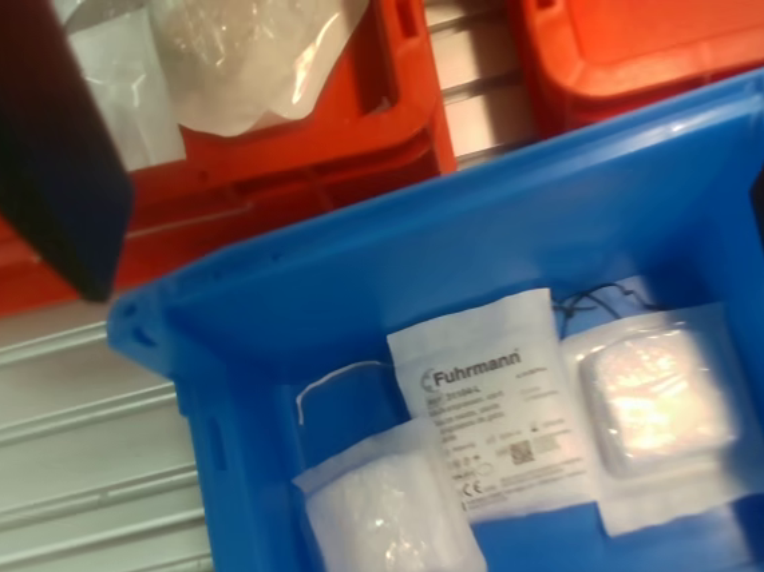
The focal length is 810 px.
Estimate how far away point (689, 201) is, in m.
0.30
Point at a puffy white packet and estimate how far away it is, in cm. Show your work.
Pixel: (402, 555)
Opposite edges: (324, 560), (460, 508)
Size in the image = sqrt((460 - 324)^2 + (560 - 508)^2) = 146 px
True size: about 5.8 cm
Depth = focal length * true size / size in the image = 810 * 5.8 / 146 = 32.2 cm
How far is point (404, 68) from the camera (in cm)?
32.9
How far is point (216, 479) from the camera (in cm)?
30.2
